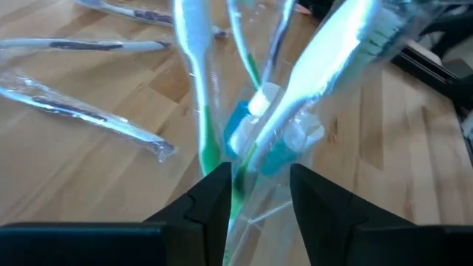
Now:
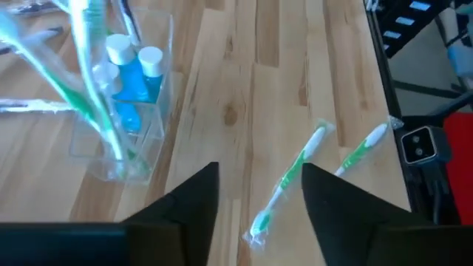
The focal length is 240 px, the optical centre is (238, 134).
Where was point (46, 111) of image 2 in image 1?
[124, 134]
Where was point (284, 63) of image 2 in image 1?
[388, 167]
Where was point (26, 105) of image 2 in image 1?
[106, 119]
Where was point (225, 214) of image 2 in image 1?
out of view
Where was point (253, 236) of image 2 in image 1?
out of view
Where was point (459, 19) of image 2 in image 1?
out of view
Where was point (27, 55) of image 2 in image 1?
[199, 82]
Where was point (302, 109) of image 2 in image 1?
hidden
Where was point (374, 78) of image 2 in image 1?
out of view
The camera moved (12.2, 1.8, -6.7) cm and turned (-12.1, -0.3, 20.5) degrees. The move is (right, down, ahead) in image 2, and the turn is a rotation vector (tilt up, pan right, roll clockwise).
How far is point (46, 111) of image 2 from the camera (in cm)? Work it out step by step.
Same point in image 1: (124, 134)
Lens distortion: small
With the camera's turn undone = (124, 134) rotated by (12.1, 0.3, -20.5) degrees = (123, 124)
Parallax in x = 123 - 46 = 77 px
Pixels from centre = 123 - 238 = -115 px
Depth = (focal length * move right - pixels from centre * move ahead) / parallax = (240 * 12.2 - (-115) * (-6.7)) / 77 = (2928 - 770.5) / 77 = 2157.5 / 77 = 28.0 cm
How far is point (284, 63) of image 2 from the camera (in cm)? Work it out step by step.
Same point in image 1: (388, 167)
Lens distortion: small
With the camera's turn undone = (388, 167) rotated by (12.1, 0.3, -20.5) degrees = (385, 61)
Parallax in x = 385 - 284 = 101 px
Pixels from centre = 385 - 238 = 147 px
Depth = (focal length * move right - pixels from centre * move ahead) / parallax = (240 * 12.2 - 147 * (-6.7)) / 101 = (2928 - (-984.9)) / 101 = 3912.9 / 101 = 38.7 cm
